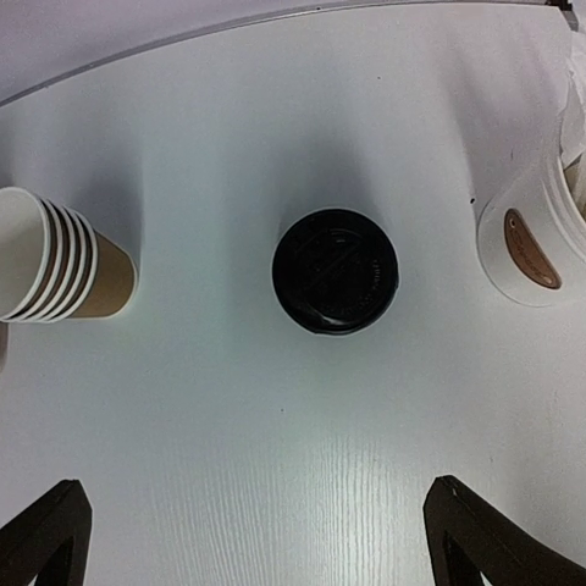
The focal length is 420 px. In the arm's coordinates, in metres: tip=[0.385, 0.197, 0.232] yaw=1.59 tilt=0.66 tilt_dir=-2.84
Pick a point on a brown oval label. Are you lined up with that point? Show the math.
Brown oval label: at (528, 255)
Where the gripper would land if lowered vertically: (322, 409)
Error right in the image ~ 0.141 m
Error up in the image ~ 0.093 m
Image right, in the arm's axes = (cos(yaw), sin(yaw)) = (cos(1.59), sin(1.59)) = (-0.019, 1.000)
Image up, in the arm's axes = (-sin(yaw), cos(yaw)) = (-1.000, -0.019)
Move = error right * image right + error up * image up = 0.141 * (-0.019, 1.000) + 0.093 * (-1.000, -0.019) = (-0.096, 0.139) m
New position = tip + move = (0.385, 0.197) + (-0.096, 0.139) = (0.289, 0.336) m
Length of the move = sqrt((-0.096)**2 + 0.139**2) = 0.169 m
Lined up (within 0.02 m)? 0.169 >= 0.02, so no
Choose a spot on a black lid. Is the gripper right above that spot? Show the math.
Black lid: at (335, 274)
Where the gripper would land if lowered vertically: (322, 409)
Error right in the image ~ 0.016 m
Error up in the image ~ 0.097 m
Image right, in the arm's axes = (cos(yaw), sin(yaw)) = (cos(1.59), sin(1.59)) = (-0.019, 1.000)
Image up, in the arm's axes = (-sin(yaw), cos(yaw)) = (-1.000, -0.019)
Move = error right * image right + error up * image up = 0.016 * (-0.019, 1.000) + 0.097 * (-1.000, -0.019) = (-0.097, 0.014) m
New position = tip + move = (0.385, 0.197) + (-0.097, 0.014) = (0.288, 0.211) m
Length of the move = sqrt((-0.097)**2 + 0.014**2) = 0.098 m
Lined up (within 0.02 m)? 0.098 >= 0.02, so no
